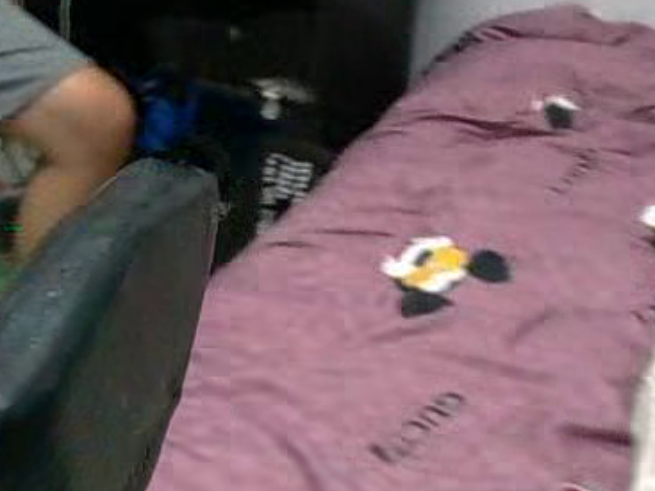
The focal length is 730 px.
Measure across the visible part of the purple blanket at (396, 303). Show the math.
Physical size ≈ 43.7 cm
Edges: (235, 261), (642, 369)
Apparent size = sqrt((642 - 235)^2 + (369 - 261)^2) = 421 px
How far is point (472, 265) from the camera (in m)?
0.79
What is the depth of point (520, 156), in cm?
101.3
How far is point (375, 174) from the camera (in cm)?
95.8
